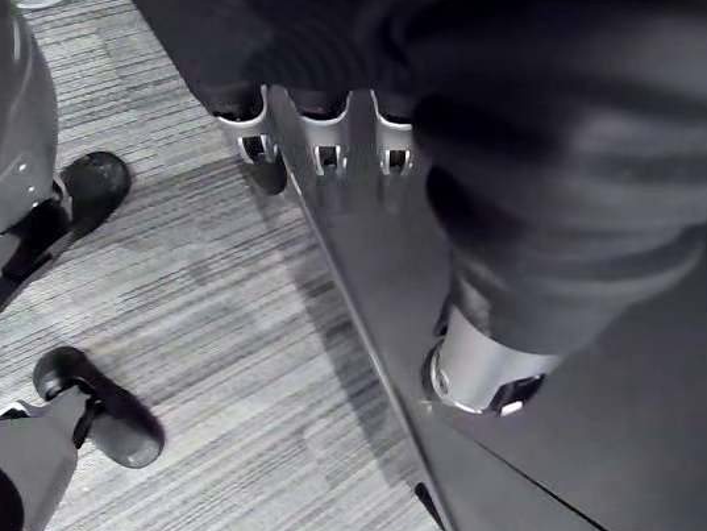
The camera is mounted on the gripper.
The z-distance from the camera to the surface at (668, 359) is 0.109 m.
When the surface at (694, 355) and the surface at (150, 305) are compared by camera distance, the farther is the surface at (150, 305).
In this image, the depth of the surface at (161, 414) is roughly 0.597 m.
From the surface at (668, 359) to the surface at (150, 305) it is 0.609 m.
